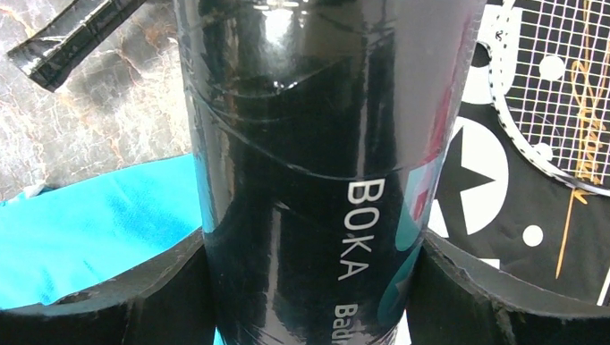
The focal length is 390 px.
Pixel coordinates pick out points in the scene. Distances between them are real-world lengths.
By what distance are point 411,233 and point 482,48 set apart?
24.7 cm

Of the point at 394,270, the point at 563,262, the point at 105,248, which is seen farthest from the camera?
the point at 563,262

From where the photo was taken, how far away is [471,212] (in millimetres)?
285

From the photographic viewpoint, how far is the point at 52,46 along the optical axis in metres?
0.240

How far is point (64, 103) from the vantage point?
0.292m

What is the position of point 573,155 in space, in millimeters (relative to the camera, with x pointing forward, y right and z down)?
(286, 205, -13)

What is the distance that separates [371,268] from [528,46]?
274mm

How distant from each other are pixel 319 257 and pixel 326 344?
30 mm

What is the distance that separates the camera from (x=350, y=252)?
83 millimetres

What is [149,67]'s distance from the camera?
29.3 cm

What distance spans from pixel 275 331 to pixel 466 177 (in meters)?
0.229

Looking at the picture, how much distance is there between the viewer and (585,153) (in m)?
0.284

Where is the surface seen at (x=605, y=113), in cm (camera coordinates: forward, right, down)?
(28.6, 22.9, -4.5)

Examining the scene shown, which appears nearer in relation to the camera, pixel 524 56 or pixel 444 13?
pixel 444 13

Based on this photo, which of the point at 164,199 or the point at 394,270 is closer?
the point at 394,270

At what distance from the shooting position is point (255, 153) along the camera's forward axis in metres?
0.073

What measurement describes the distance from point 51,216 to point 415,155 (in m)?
0.269

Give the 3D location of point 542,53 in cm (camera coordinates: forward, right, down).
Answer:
(28.3, 17.7, -8.9)

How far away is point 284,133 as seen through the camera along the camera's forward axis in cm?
6.9

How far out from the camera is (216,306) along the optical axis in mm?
114

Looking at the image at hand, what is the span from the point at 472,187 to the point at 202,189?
0.244 metres

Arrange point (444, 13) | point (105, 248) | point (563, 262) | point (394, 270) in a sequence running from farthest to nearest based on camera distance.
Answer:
1. point (563, 262)
2. point (105, 248)
3. point (394, 270)
4. point (444, 13)

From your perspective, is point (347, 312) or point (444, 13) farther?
point (347, 312)
